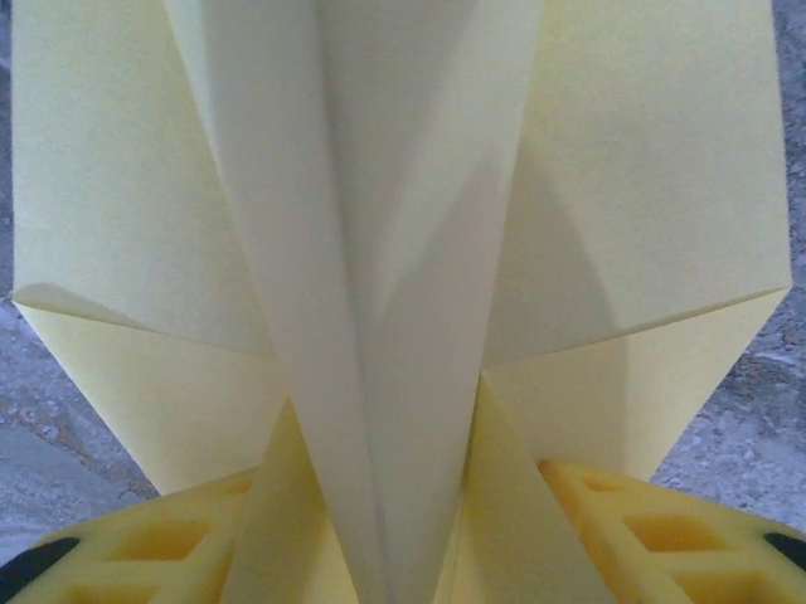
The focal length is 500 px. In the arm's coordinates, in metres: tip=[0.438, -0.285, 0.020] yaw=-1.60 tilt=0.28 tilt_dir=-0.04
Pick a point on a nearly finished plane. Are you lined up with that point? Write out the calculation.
Nearly finished plane: pixel (403, 252)
Spot straight below the gripper: (416, 488)
Error right in the picture ≈ -0.001 m
Error up in the picture ≈ 0.046 m
Picture right, in the arm's axes = (cos(yaw), sin(yaw)) = (cos(-1.60), sin(-1.60)) = (-0.029, -1.000)
Picture up, in the arm's axes = (-sin(yaw), cos(yaw)) = (1.000, -0.029)
Move = error right × picture right + error up × picture up = -0.001 × (-0.029, -1.000) + 0.046 × (1.000, -0.029) = (0.046, 0.000) m
Goal = tip + move = (0.438, -0.285) + (0.046, 0.000) = (0.484, -0.285) m
Distance to move = √(0.046² + 0.000²) = 0.046 m
Lined up (within 0.02 m)? 0.046 ≥ 0.02, so no
